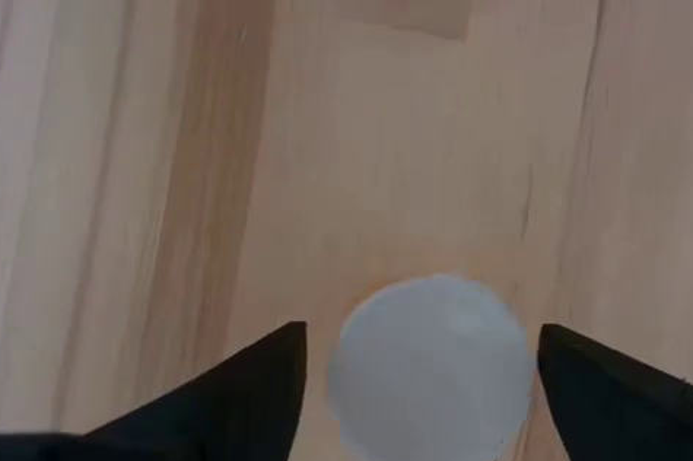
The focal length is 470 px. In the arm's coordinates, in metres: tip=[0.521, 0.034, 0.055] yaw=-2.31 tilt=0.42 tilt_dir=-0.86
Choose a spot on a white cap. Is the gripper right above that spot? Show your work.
White cap: pixel (429, 378)
Where the gripper would land: (433, 349)
Offset right in the image ≈ -0.002 m
Offset up in the image ≈ -0.006 m
Image right, in the arm's axes = (cos(yaw), sin(yaw)) = (cos(-2.31), sin(-2.31)) = (-0.674, -0.739)
Image up, in the arm's axes = (-sin(yaw), cos(yaw)) = (0.739, -0.674)
Move = offset right · image right + offset up · image up = -0.002 · (-0.674, -0.739) + (-0.006) · (0.739, -0.674) = (-0.003, 0.006) m
New position = tip + move = (0.521, 0.034) + (-0.003, 0.006) = (0.518, 0.040) m
Length of the move = √((-0.003)² + 0.006²) = 0.007 m
Lined up (within 0.02 m)? 0.007 < 0.02, so yes
